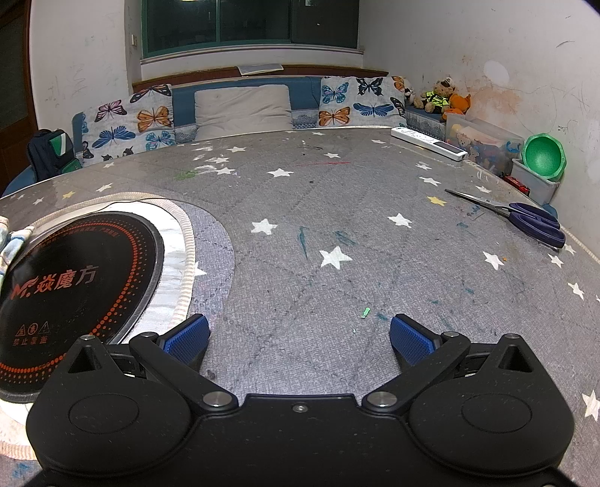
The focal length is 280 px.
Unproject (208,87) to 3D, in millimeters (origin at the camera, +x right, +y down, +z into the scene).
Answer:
(-607, -1068, 1518)

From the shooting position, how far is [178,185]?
319 mm

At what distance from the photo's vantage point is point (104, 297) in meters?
0.177

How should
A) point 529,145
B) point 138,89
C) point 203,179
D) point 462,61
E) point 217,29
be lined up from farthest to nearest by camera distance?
point 217,29
point 138,89
point 462,61
point 529,145
point 203,179

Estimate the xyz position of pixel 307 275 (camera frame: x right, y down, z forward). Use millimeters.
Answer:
(4, 17, 198)

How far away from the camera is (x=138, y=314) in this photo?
168 millimetres

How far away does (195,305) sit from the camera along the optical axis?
0.175 metres

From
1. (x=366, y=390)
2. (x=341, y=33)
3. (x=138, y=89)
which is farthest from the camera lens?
(x=341, y=33)

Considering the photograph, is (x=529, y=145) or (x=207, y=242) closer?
(x=207, y=242)

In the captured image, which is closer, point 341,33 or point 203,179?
point 203,179

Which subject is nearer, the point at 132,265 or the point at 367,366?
the point at 367,366

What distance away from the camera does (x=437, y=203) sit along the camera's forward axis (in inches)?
11.60

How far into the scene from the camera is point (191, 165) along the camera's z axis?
374 millimetres

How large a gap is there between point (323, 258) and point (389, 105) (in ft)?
6.119

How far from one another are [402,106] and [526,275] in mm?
1876

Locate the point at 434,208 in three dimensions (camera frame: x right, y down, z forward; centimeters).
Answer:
(14.8, -4.9, 28.6)

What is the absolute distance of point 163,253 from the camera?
0.726 feet

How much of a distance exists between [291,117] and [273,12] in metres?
1.426

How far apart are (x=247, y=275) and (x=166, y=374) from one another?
0.441ft

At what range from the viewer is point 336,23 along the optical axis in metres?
2.121

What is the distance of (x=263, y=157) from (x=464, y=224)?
285 millimetres

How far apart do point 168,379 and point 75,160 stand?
1.712 meters

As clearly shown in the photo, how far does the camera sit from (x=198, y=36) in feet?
6.049
